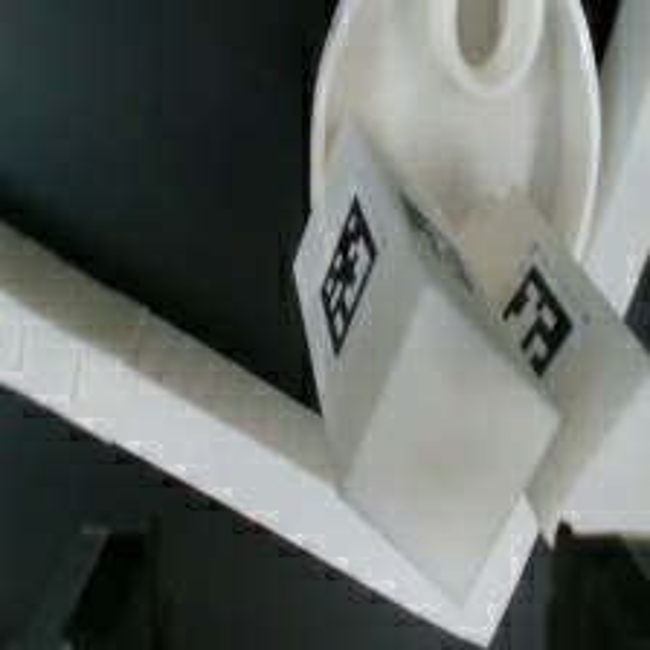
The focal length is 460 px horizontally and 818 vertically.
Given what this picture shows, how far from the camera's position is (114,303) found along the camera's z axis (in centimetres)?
19.2

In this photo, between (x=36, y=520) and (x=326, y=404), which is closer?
(x=326, y=404)

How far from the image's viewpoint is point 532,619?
246 mm

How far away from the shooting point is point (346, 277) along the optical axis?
0.123 metres

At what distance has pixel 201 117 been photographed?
18.2 cm

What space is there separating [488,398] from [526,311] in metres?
0.053

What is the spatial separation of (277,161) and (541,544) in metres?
0.172

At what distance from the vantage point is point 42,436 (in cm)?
21.2

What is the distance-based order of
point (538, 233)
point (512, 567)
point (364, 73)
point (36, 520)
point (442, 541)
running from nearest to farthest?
point (442, 541)
point (538, 233)
point (364, 73)
point (512, 567)
point (36, 520)

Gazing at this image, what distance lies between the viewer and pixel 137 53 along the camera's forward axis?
17.6 cm

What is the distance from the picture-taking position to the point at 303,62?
17.9 centimetres

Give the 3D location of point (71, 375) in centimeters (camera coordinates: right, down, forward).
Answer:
(-9.7, 1.2, 17.2)

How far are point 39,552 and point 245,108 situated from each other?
0.536ft

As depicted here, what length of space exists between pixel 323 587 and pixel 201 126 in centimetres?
14.1

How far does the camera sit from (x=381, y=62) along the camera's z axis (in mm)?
173

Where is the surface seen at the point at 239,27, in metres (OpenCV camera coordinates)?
(-0.034, -0.063, 0.175)

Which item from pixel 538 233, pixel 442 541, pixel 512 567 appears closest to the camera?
pixel 442 541

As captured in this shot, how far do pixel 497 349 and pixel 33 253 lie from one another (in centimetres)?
18.0

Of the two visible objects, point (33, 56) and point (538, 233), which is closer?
point (538, 233)

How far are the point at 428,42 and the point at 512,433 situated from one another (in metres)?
0.101

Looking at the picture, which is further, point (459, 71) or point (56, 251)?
point (56, 251)

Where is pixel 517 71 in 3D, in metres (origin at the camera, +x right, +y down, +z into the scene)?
(0.063, -0.047, 0.154)

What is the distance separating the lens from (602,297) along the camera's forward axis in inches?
4.91
